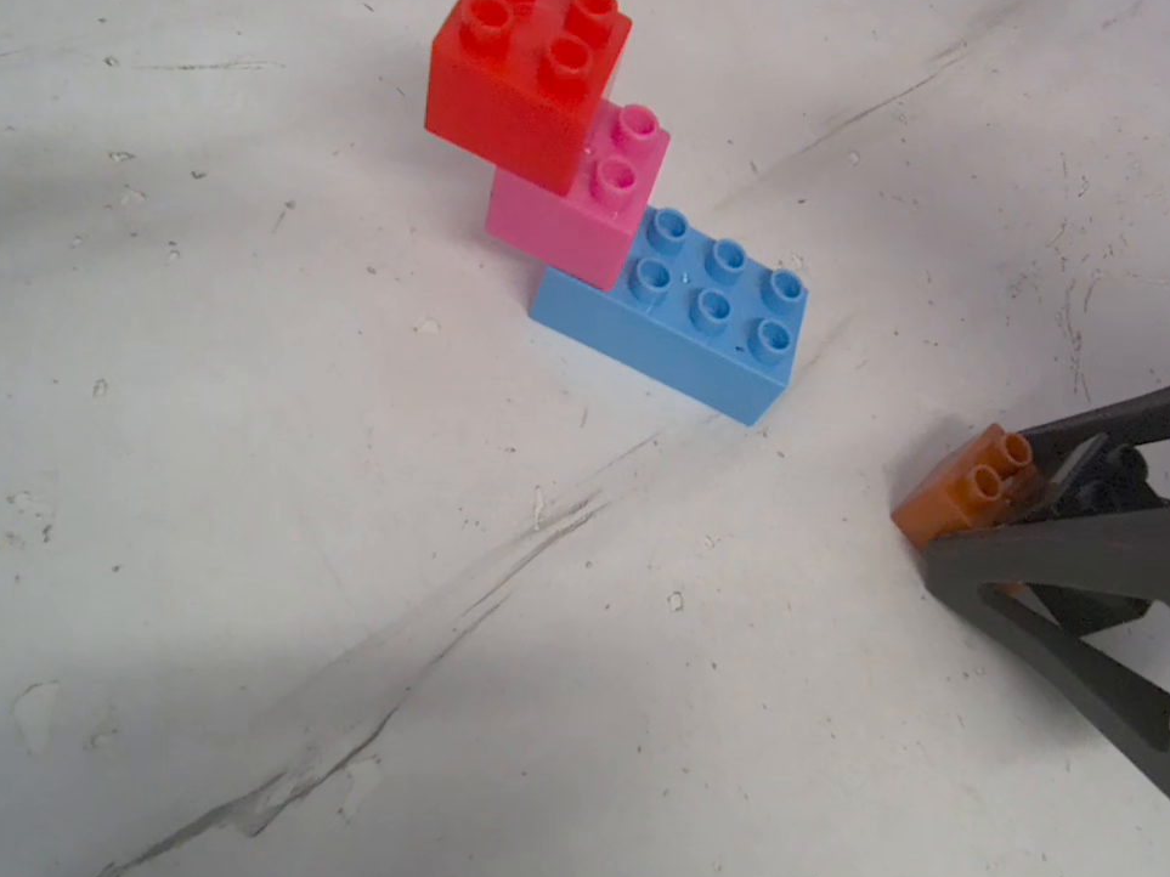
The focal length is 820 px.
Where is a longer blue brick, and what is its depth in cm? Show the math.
Pixel: (696, 315)
Edges: (645, 373), (711, 239)
Span in pixels = sqrt((711 - 645)^2 + (373 - 239)^2) = 149 px
Real span: about 3.5 cm
Distance from the camera = focal length * real span / span in pixels = 820 * 3.5 / 149 = 19.3 cm
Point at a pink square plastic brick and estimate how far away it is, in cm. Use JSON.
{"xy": [576, 230], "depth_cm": 17.5}
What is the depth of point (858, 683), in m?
0.195
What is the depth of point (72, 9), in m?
0.194
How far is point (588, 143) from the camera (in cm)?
16.5
